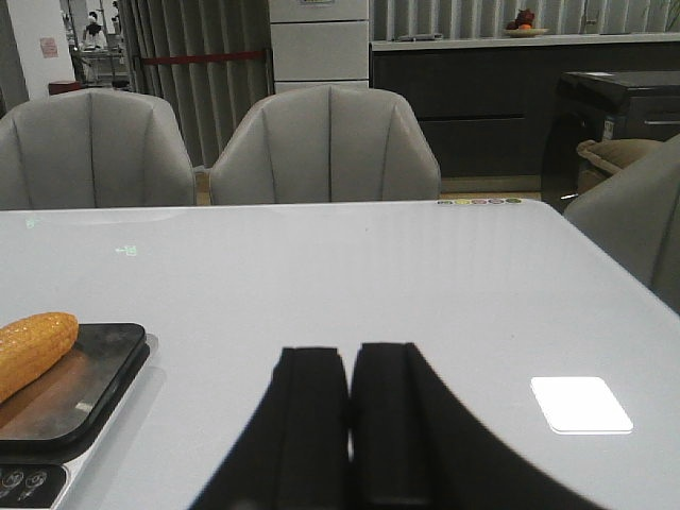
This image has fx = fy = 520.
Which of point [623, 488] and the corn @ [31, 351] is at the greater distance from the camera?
The corn @ [31, 351].
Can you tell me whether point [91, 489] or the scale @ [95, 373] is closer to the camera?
Point [91, 489].
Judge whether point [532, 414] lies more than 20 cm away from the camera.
Yes.
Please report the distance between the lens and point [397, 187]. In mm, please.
About 1070 mm.
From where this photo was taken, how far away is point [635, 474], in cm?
About 33.4 cm.
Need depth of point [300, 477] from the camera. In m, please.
About 0.075 m.
